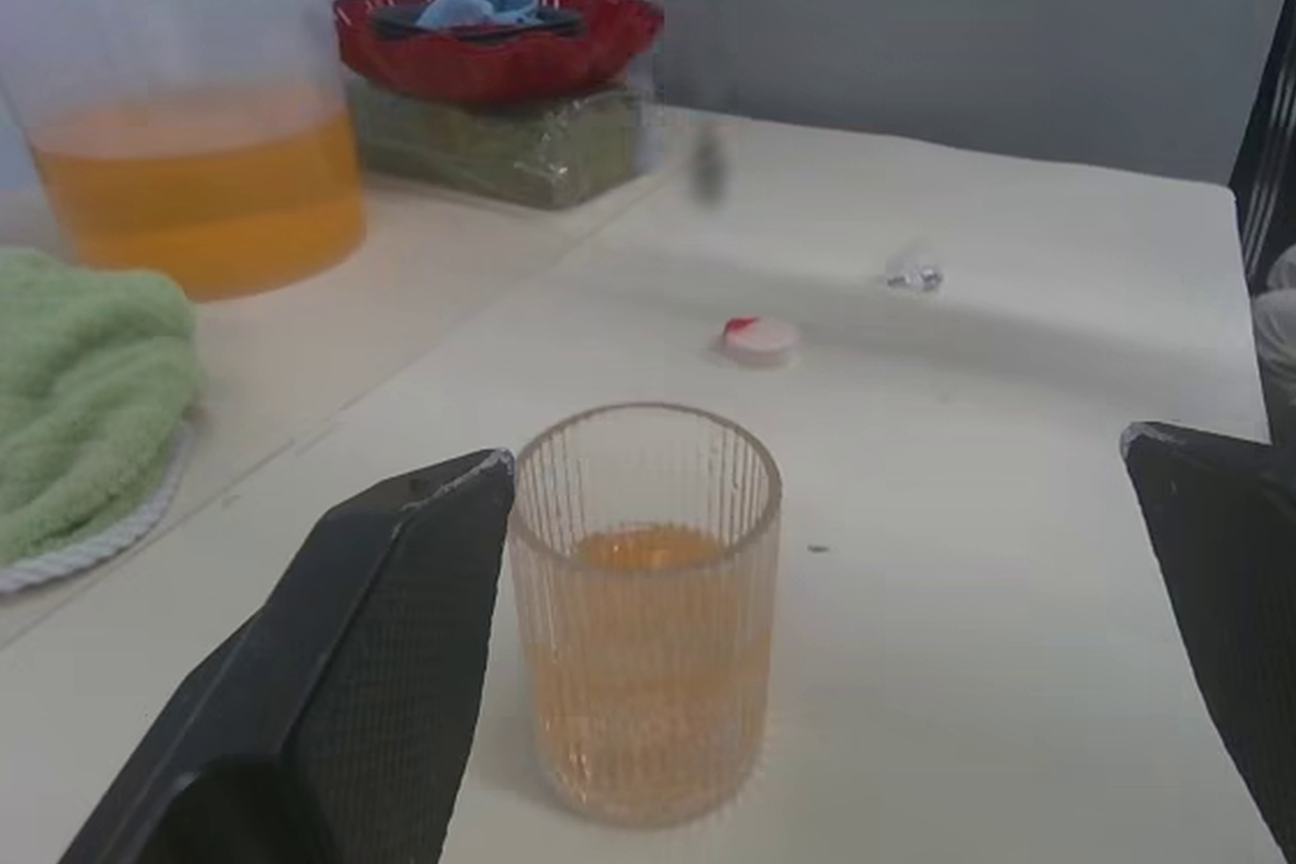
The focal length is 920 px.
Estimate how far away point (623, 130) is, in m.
0.649
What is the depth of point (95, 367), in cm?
35.0
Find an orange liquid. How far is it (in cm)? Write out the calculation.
Location: (653, 696)
Edge pixels: (533, 675), (766, 675)
Apparent span = 766 - 533 = 233 px
True span ~ 6.2 cm
Distance from the camera = focal length * true span / apparent span = 920 * 6.2 / 233 = 24.5 cm
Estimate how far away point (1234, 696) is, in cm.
8.1
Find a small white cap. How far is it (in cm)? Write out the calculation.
Location: (755, 339)
Edge pixels: (722, 343), (799, 343)
Apparent span = 799 - 722 = 77 px
True span ~ 3.7 cm
Distance from the camera = focal length * true span / apparent span = 920 * 3.7 / 77 = 44.2 cm
